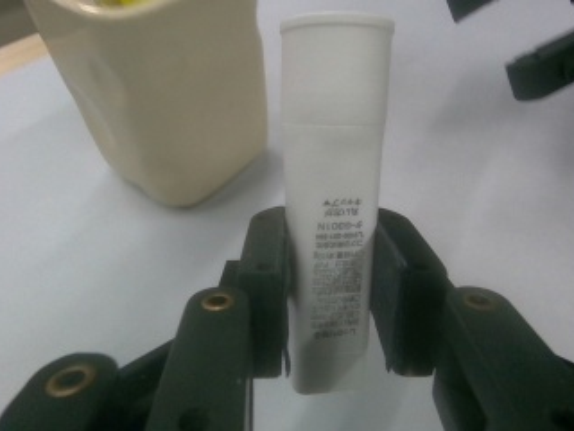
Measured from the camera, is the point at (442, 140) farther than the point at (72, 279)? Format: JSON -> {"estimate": true}
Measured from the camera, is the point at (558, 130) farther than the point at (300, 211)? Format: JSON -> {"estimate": true}
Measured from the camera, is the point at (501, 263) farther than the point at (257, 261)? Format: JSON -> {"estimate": true}
